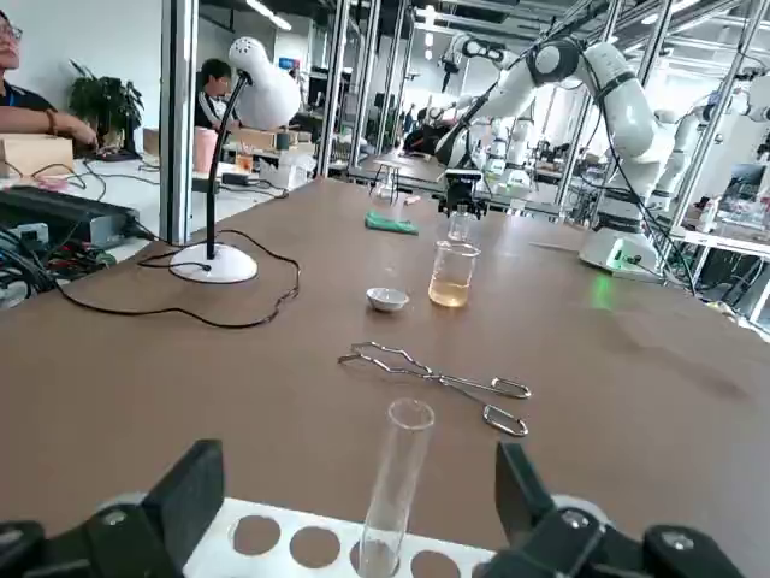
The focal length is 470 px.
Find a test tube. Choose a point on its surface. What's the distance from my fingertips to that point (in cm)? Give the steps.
Where the fingertips would meet: pixel (362, 447), depth ≈ 15.6 cm
Test tube: pixel (410, 416), depth ≈ 18.5 cm
Ahead = object depth − fingertip depth = 18.5 − 15.6 = 2.9 cm
Right of the fingertips ≈ 1.8 cm
Down from the fingertips ≈ -0.3 cm
Distance = √(ahead² + right² + down²) = √(2.9² + 1.8² + (-0.3)²) = 3.4 cm
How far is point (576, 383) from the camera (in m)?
0.619
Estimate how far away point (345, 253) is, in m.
1.010
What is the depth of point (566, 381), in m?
0.621
